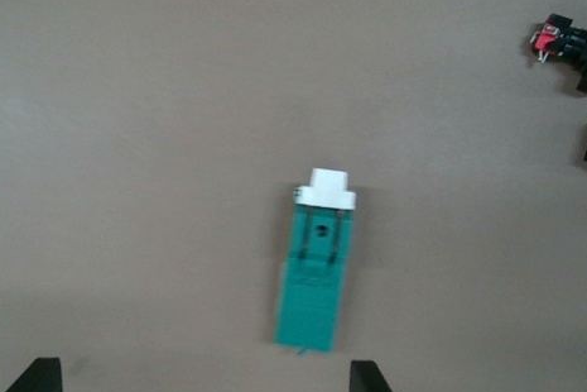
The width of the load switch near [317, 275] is forty-four millimetres.
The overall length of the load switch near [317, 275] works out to one hundred thirty-five millimetres.
